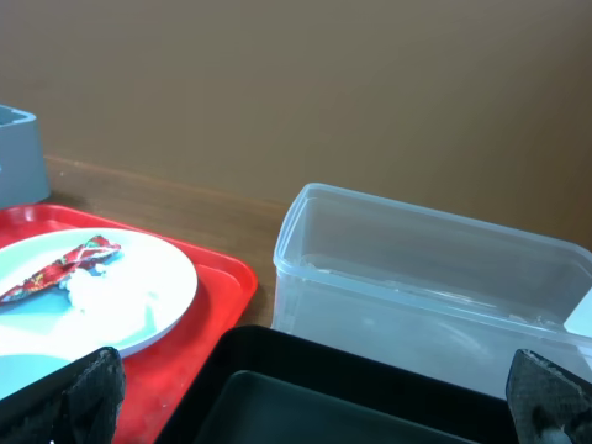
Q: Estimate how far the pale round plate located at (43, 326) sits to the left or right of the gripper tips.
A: Left: 21.6 cm.
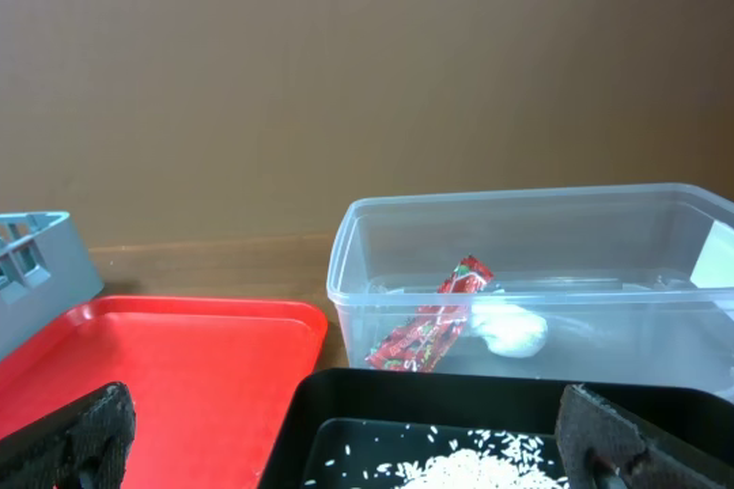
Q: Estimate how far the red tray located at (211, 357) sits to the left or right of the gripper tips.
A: Left: 12.4 cm.
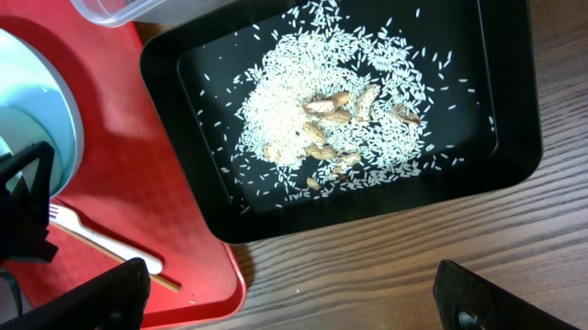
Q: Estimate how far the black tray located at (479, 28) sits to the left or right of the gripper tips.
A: Right: 14.0 cm.
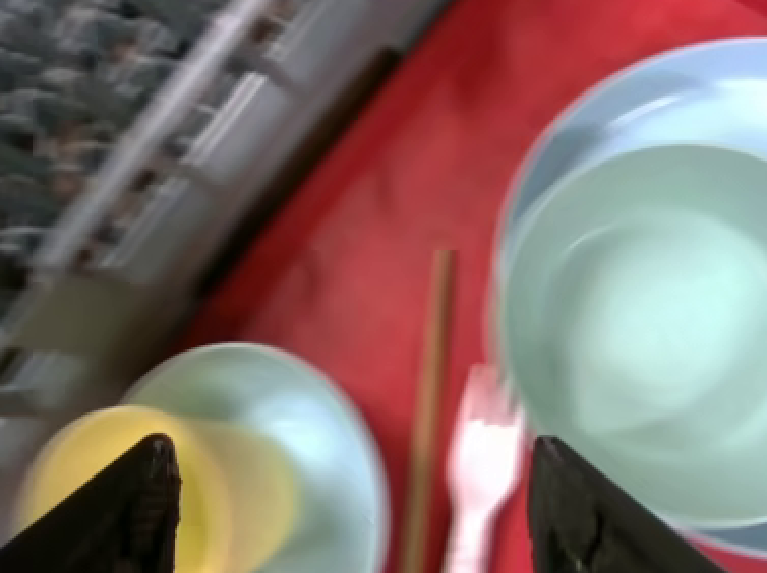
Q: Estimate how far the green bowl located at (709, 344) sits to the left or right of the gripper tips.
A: Right: 13.2 cm.
